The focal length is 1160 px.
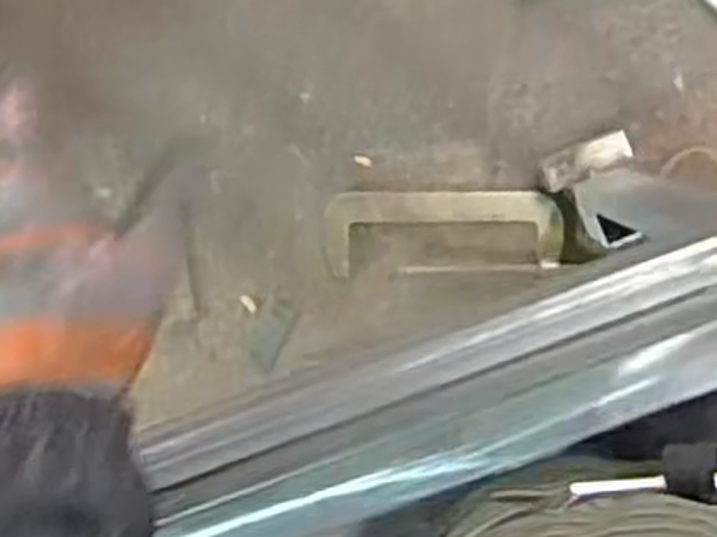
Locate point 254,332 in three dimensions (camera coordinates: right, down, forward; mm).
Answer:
(-127, 78, 1432)

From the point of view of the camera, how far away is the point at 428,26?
141.0 cm

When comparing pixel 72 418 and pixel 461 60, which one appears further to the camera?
pixel 461 60

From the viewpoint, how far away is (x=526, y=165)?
1438mm

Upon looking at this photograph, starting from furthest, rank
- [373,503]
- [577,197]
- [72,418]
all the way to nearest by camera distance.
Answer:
[577,197] > [373,503] > [72,418]

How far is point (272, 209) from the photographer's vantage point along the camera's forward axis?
4.738 ft

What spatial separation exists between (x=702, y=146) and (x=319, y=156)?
0.481 meters

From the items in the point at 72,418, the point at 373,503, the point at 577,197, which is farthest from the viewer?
the point at 577,197

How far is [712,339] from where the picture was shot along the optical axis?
68.4 cm

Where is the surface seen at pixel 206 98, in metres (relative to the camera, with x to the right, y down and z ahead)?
(-0.188, -0.211, 1.442)

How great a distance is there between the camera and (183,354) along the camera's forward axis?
148.7 centimetres

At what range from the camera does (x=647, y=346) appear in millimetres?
687

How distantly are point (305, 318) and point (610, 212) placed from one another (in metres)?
0.403

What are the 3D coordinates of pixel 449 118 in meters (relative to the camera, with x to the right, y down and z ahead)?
(0.114, -0.187, 1.431)

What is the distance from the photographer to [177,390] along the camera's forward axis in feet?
4.886

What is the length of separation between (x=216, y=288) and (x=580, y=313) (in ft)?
2.796

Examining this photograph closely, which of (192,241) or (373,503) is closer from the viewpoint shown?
(373,503)

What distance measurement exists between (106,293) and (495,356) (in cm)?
26.6

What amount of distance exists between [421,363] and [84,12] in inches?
35.45

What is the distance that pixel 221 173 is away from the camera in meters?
1.438

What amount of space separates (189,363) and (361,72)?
428mm

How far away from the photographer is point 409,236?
1.456 m

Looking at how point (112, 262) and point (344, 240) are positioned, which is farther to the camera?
point (344, 240)
